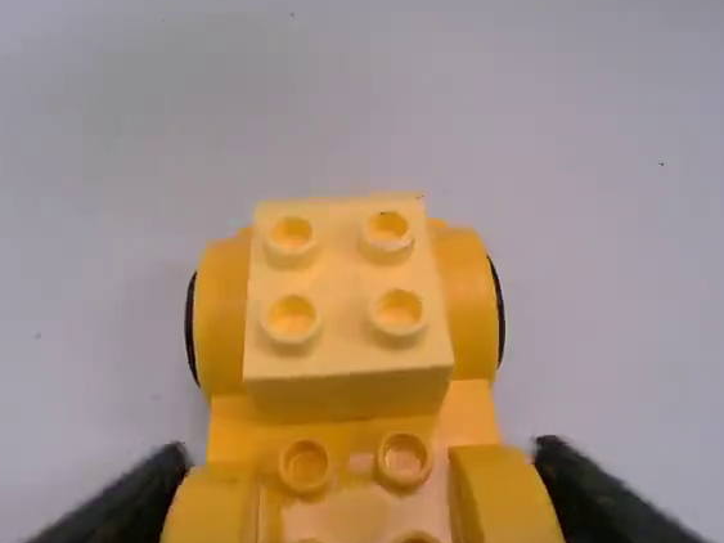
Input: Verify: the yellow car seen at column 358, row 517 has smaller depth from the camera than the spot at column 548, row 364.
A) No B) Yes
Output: B)
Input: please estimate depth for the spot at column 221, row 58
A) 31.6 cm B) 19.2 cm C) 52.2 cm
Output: B)
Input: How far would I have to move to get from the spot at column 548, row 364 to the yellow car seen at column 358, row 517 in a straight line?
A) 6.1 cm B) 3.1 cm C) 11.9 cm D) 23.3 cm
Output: A)
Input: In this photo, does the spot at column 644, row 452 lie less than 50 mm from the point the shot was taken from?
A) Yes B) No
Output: B)
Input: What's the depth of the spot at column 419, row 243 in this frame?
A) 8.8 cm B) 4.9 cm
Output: A)
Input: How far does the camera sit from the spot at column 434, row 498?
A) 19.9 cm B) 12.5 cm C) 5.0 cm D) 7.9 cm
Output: D)
